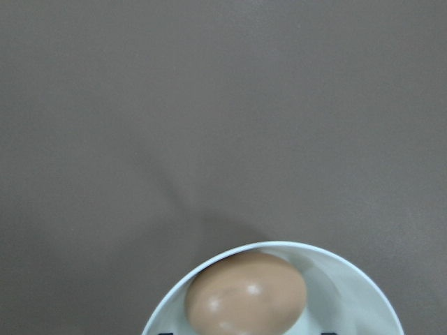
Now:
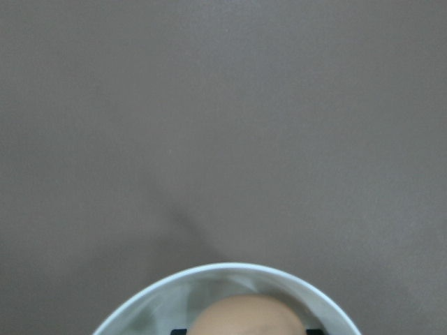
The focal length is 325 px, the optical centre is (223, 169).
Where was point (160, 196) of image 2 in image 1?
[223, 177]
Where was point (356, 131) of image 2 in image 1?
[405, 134]
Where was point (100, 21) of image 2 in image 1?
[180, 10]
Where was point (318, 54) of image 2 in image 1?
[377, 59]
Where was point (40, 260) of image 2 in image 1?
[113, 225]
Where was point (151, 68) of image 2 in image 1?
[223, 58]
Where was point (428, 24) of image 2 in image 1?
out of view
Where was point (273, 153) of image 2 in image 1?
[327, 147]
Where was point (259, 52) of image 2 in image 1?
[323, 52]
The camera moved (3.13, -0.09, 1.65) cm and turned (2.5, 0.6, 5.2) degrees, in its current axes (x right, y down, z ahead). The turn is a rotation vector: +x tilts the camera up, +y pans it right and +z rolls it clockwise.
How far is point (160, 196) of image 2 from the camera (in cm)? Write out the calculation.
In image 1: (223, 177)
Lens distortion: small
With the camera's turn undone = (223, 177) rotated by (-2.5, -0.6, -5.2) degrees = (221, 191)
Disparity in x = 221 - 160 = 61 px
Pixels from centre = 221 - 223 = -2 px
Depth = (focal length * move right - pixels from centre * move ahead) / disparity = (325 * 3.13 - (-2) * 1.65) / 61 = (1017.25 - (-3.3)) / 61 = 1020.55 / 61 = 16.7 cm
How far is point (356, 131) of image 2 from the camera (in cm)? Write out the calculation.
In image 1: (405, 134)
Lens distortion: small
With the camera's turn undone = (405, 134) rotated by (-2.5, -0.6, -5.2) degrees = (396, 132)
Disparity in x = 396 - 356 = 40 px
Pixels from centre = 396 - 223 = 173 px
Depth = (focal length * move right - pixels from centre * move ahead) / disparity = (325 * 3.13 - 173 * 1.65) / 40 = (1017.25 - 285.45) / 40 = 731.8 / 40 = 18.3 cm
